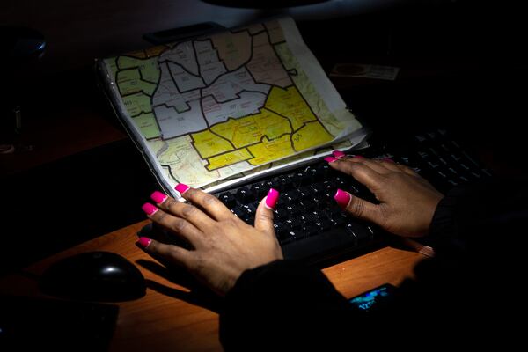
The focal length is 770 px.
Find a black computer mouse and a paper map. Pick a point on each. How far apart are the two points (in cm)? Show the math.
Black computer mouse: at (94, 278), depth ≈ 78.0 cm
Paper map: at (228, 102), depth ≈ 99.8 cm
Gap across the image ≈ 23.6 cm
Depth gap = 99.8 − 78.0 = 21.8 cm
Distance = √(gap across the image² + depth gap²) = √(23.6² + 21.8²) = 32.1 cm
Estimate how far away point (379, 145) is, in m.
1.01
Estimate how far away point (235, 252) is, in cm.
80.9
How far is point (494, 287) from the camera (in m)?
0.73
